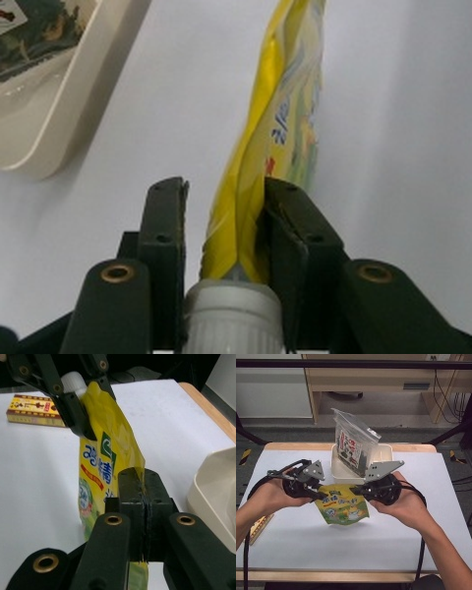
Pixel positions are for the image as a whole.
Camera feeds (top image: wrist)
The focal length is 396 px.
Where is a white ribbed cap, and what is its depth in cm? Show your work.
Pixel: (226, 338)
Opposite edges: (185, 343), (281, 343)
Size in pixels = 281 - 185 = 96 px
Real size ≈ 1.9 cm
Depth = focal length · real size / size in pixels = 396 · 1.9 / 96 = 7.8 cm
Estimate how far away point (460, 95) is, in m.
0.264
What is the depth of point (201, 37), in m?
0.311
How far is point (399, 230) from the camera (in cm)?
25.1
